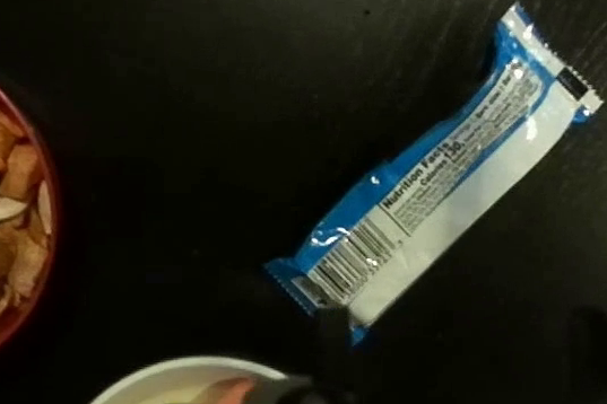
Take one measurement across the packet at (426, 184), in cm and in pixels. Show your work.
Real span ≈ 13.6 cm
Endpoints: (303, 308), (556, 56)
Apparent span = √((556 − 303)² + (308 − 56)²) = 357 px
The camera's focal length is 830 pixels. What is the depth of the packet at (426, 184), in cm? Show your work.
Distance from the camera = focal length × real span / apparent span = 830 × 13.6 / 357 = 31.6 cm
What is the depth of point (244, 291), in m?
0.34
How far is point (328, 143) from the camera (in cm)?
32.7
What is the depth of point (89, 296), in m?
0.34
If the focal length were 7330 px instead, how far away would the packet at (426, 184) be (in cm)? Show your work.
Distance from the camera = focal length × real span / apparent span = 7330 × 13.6 / 357 = 279.2 cm
